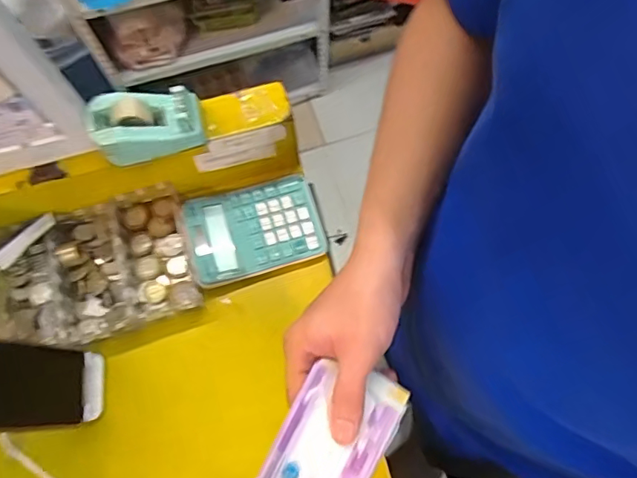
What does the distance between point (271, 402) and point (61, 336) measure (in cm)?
22.5

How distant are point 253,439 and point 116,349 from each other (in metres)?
0.175

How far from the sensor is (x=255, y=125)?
20.47 inches

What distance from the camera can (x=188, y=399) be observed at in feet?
1.718

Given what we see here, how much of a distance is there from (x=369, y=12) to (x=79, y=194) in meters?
1.194

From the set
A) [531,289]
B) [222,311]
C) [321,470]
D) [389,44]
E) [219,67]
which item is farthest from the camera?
[389,44]

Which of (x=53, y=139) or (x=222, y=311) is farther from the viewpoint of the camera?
(x=222, y=311)

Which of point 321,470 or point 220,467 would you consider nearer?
point 321,470

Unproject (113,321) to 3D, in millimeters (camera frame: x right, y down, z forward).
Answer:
(-214, 86, 533)

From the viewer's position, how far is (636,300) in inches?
9.43

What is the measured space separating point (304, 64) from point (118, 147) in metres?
1.324

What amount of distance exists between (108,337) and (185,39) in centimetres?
107.7

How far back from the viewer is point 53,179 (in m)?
0.507

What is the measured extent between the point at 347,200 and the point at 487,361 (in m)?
1.421

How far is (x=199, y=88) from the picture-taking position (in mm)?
1576

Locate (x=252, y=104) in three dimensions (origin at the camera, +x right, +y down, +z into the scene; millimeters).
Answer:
(-67, -138, 523)

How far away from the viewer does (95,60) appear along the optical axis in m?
1.249

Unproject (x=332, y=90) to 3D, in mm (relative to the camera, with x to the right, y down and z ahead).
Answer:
(45, -488, 1673)

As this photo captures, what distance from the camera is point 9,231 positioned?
1.845 feet

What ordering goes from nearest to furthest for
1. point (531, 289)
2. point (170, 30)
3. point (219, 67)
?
point (531, 289) < point (170, 30) < point (219, 67)

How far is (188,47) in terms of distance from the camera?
55.63 inches

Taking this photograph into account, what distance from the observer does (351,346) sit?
1.117 ft

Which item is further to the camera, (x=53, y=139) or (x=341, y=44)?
(x=341, y=44)
